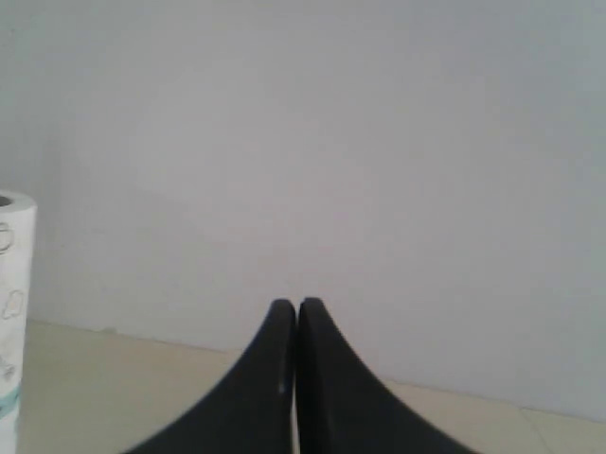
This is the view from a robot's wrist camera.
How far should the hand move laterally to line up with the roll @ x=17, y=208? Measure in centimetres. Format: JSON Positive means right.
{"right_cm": -21.7}
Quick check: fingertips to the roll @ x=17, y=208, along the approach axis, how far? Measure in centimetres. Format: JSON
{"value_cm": 24.4}
